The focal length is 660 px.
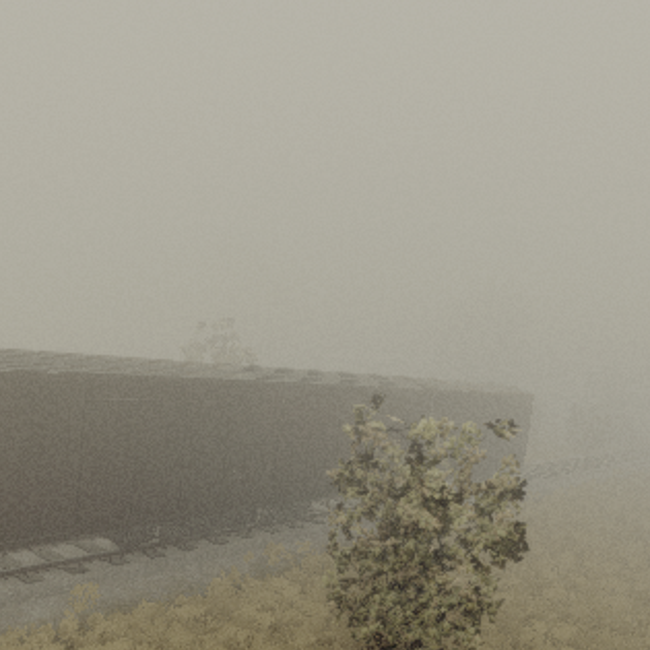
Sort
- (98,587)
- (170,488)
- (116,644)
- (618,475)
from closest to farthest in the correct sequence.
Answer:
(116,644), (98,587), (170,488), (618,475)

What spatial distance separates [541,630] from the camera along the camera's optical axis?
583 inches

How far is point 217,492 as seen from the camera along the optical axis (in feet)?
58.1

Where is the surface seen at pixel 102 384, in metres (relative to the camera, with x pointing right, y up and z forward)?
(-4.86, -1.47, 15.25)

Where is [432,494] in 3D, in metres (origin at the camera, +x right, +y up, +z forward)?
(1.79, -2.84, 10.49)

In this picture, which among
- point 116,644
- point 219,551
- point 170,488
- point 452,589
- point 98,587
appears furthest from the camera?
point 219,551

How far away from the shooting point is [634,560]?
20812mm

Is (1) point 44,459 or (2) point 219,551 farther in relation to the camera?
(2) point 219,551

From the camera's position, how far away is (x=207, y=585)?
16.3 metres

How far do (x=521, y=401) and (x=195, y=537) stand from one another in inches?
718

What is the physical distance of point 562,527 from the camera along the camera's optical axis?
2564 centimetres

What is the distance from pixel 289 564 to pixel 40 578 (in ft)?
21.2

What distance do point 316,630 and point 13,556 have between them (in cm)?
784

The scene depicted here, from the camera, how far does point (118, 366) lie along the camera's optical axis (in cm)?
1619

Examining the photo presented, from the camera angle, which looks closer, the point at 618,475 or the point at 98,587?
the point at 98,587

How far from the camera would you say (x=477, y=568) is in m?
10.9

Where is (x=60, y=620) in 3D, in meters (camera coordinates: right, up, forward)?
(-5.44, -6.20, 13.60)

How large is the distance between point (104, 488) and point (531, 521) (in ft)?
57.7

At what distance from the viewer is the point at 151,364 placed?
56.5ft

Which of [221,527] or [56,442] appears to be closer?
[56,442]
